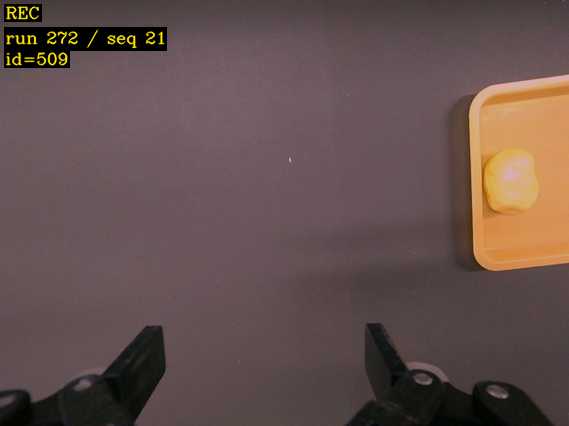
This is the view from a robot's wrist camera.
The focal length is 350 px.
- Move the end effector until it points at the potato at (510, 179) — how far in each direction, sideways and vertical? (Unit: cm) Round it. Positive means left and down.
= (-30, -9)
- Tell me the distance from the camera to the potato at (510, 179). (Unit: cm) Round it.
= 45
